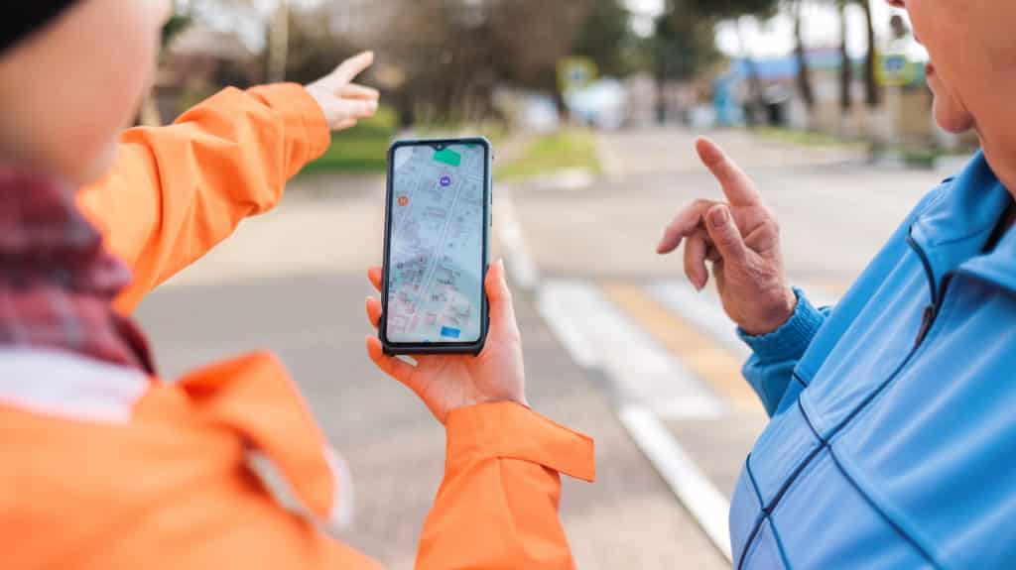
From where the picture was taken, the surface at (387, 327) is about 128 centimeters away.
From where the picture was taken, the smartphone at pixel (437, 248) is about 129 centimeters away.
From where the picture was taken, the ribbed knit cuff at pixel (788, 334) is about 153 centimeters away.
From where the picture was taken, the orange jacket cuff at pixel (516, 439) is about 112 centimeters away.
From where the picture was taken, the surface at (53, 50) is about 87 centimeters away.
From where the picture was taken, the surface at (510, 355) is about 119 centimeters away.
